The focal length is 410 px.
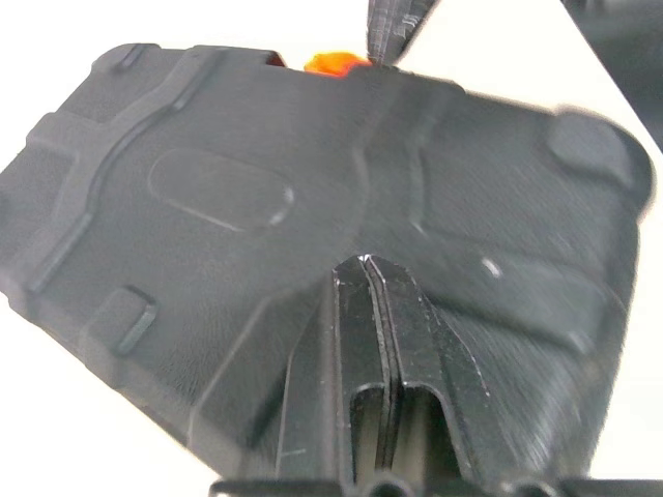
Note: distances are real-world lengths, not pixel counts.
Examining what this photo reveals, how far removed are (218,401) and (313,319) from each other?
0.04 metres

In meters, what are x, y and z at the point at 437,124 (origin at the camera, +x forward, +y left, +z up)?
(0.128, -0.033, 0.039)

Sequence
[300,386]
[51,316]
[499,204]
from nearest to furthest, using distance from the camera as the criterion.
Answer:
[300,386] → [499,204] → [51,316]

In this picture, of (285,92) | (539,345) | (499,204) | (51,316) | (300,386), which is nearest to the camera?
(300,386)

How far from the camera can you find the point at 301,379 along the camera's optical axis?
62 millimetres

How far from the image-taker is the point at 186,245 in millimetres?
128

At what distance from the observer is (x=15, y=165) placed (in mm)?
185

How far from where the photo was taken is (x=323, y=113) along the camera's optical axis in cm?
14.1

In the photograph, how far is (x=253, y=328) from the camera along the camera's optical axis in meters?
0.11

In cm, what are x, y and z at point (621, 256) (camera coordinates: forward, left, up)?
(9.9, -7.0, -0.2)

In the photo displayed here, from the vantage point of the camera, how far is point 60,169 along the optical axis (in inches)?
6.70

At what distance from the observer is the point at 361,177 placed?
0.405 ft

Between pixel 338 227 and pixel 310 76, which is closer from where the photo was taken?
pixel 338 227

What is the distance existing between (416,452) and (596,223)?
78 mm

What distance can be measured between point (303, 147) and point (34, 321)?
107 millimetres

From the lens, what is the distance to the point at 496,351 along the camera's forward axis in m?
0.09

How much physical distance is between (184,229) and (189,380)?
0.05 m

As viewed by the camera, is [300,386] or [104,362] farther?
[104,362]

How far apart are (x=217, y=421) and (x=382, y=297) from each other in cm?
5.5

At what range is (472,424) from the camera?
56 mm

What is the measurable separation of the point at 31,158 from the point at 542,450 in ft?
0.72

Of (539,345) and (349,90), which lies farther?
(349,90)

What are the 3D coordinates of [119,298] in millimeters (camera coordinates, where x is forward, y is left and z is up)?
(125, 65, -15)
